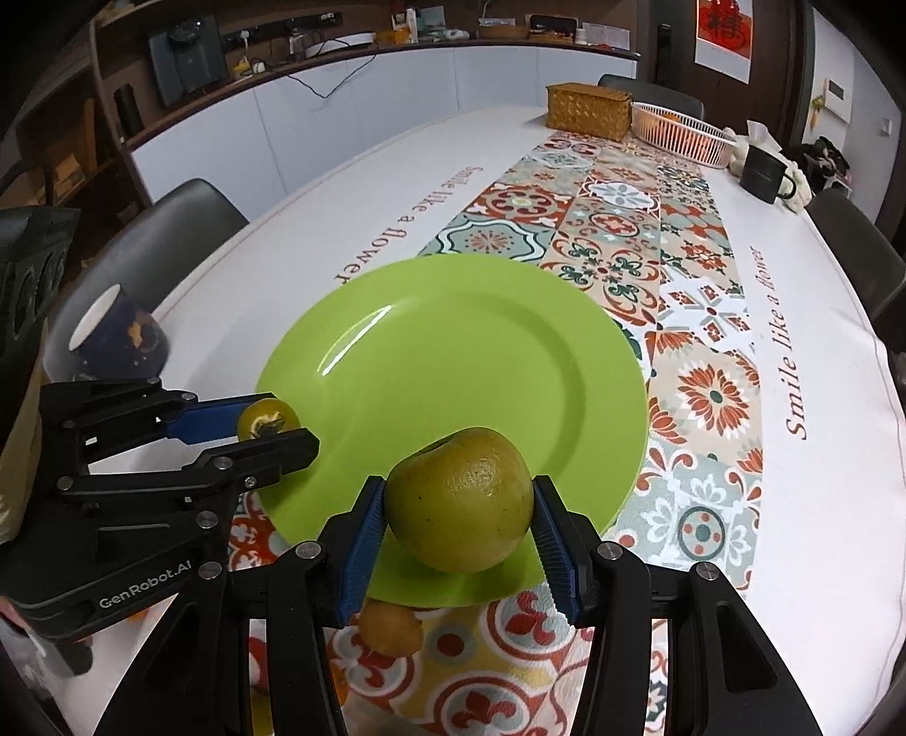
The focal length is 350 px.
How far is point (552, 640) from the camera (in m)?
0.120
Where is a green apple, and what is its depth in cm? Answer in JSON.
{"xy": [460, 499], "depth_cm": 9.3}
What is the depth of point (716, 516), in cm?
14.0
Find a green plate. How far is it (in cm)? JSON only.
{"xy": [426, 349], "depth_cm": 21.1}
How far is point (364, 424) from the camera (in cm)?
18.5
